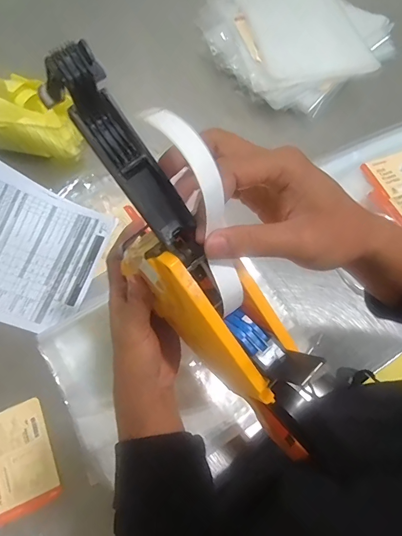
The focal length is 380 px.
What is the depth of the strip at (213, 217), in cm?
23.3
